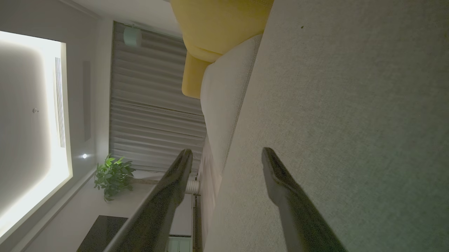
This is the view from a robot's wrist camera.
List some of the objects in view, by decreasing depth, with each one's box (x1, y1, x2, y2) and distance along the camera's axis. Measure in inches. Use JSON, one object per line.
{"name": "grey curtain", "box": [109, 22, 206, 178], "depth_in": 150.4}
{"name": "green potted plant", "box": [94, 154, 135, 201], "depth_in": 125.2}
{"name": "yellow cushion", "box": [182, 51, 211, 99], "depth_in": 106.0}
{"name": "black television", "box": [77, 215, 128, 252], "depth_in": 98.1}
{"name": "yellow cushion", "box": [170, 0, 274, 62], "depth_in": 30.6}
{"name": "beige fabric sofa", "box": [201, 0, 449, 252], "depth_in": 5.2}

